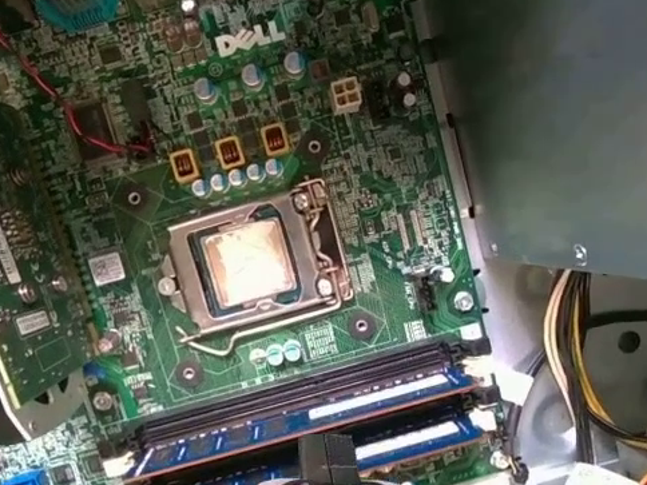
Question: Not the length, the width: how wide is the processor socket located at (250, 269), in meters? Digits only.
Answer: 0.051

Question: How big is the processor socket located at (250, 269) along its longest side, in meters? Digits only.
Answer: 0.072

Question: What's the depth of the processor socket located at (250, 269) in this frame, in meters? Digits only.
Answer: 0.212

